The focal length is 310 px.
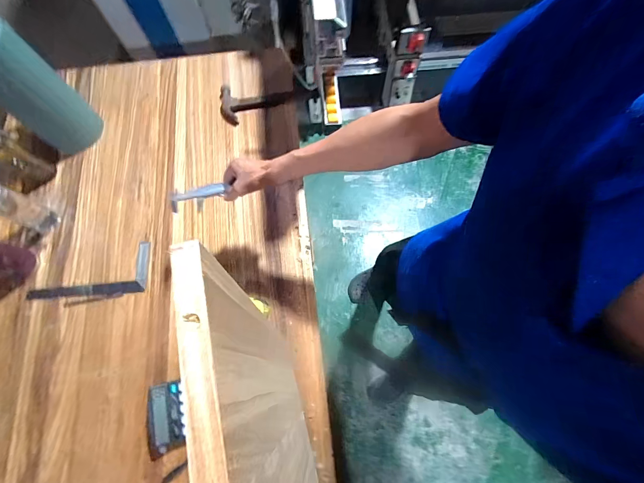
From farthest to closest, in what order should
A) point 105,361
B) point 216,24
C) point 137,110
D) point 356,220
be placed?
point 356,220, point 216,24, point 137,110, point 105,361

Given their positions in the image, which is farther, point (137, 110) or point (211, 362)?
point (137, 110)

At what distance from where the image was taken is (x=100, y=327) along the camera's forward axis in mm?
738

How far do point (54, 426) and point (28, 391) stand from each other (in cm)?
10.8

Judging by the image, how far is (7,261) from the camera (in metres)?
0.715

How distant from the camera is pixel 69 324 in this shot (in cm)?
73.7

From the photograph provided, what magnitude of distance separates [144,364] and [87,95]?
81.3cm

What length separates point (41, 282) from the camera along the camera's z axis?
76.6 centimetres

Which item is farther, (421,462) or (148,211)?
(421,462)

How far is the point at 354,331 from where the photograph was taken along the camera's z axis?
1.477 m

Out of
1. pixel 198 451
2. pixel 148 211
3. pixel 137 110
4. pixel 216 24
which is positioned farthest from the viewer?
pixel 216 24

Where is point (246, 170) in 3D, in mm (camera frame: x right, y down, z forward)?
(-141, -133, 584)

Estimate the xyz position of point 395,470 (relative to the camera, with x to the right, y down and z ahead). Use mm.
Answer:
(299, 935, 1278)

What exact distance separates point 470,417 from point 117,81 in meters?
1.831

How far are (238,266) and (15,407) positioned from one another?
0.565 metres

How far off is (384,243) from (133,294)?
123.3 cm

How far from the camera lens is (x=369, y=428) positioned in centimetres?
132.6

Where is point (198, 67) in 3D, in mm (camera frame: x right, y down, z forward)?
(-398, -561, 1009)

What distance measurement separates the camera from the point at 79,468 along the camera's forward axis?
2.118 feet

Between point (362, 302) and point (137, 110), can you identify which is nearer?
point (137, 110)

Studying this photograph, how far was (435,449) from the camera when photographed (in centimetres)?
129.7

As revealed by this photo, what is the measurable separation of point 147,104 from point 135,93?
0.164 ft

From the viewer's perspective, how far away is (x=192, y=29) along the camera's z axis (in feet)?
4.039
